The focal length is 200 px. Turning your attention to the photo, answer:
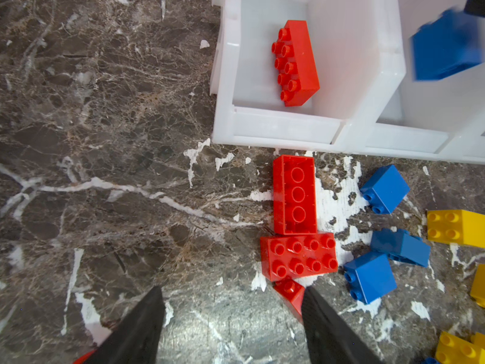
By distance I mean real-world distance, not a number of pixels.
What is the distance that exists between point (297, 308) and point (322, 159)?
0.135m

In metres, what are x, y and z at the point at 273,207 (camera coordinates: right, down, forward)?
(0.028, 0.022, 0.191)

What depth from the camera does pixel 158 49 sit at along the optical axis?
0.613 feet

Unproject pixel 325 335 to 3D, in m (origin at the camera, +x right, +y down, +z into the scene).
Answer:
(0.029, 0.050, 0.073)

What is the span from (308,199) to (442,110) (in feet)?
0.553

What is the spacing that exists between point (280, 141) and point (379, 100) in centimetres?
8.1

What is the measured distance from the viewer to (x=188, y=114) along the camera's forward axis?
0.612 feet

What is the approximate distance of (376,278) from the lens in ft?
0.657

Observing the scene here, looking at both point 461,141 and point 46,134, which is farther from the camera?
point 461,141

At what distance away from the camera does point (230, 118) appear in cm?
15.2

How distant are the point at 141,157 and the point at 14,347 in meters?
0.149

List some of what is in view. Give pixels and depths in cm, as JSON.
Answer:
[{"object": "small red lego", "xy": [291, 294], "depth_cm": 16.3}]

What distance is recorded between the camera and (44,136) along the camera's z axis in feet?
0.500

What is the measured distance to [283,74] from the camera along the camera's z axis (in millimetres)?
204

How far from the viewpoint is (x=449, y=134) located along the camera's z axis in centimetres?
20.9

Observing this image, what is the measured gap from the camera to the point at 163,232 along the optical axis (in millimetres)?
167

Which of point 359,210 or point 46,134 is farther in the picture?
point 359,210

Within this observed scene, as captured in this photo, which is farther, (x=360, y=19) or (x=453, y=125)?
(x=453, y=125)
